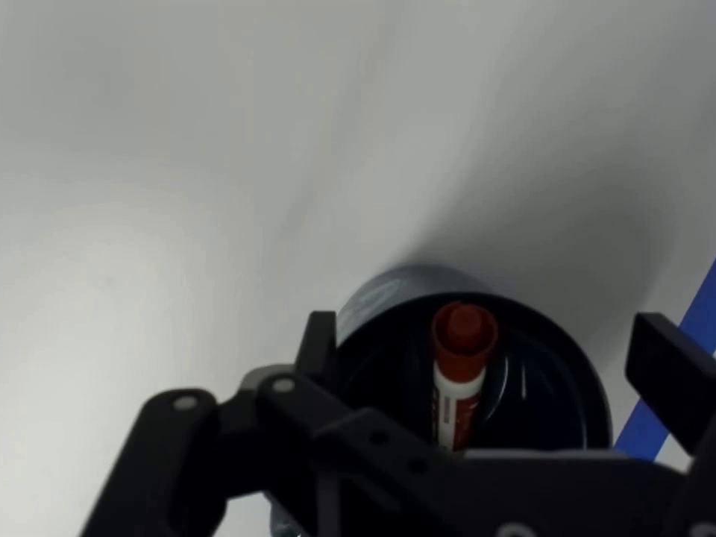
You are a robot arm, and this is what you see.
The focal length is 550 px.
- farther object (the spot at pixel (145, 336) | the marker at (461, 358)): spot at pixel (145, 336)
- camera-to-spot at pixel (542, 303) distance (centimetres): 27
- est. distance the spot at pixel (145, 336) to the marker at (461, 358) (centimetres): 17
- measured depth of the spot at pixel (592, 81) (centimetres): 25
